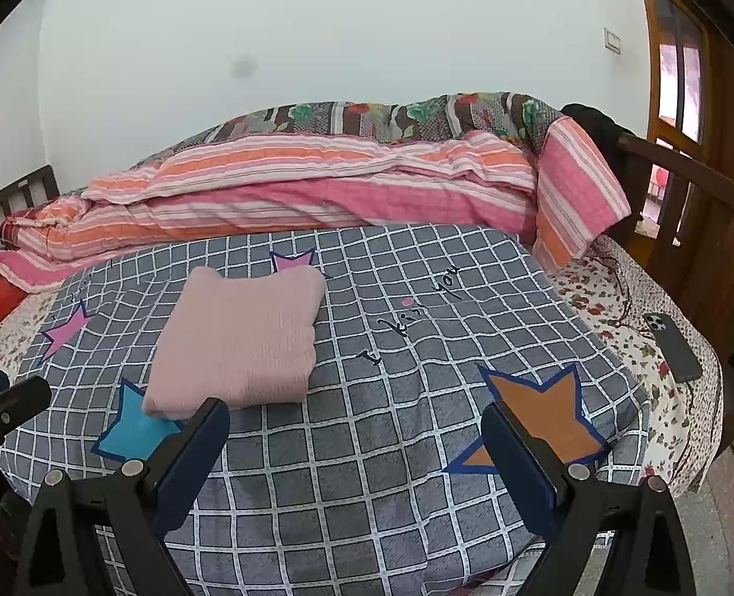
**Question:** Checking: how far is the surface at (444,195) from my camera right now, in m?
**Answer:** 0.577

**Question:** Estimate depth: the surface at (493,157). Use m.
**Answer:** 0.570

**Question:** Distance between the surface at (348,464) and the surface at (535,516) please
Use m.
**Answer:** 0.225

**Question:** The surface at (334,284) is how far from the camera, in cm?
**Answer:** 50.0

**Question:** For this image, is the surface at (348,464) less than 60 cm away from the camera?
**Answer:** Yes.

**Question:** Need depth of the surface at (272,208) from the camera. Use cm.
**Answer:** 59.2

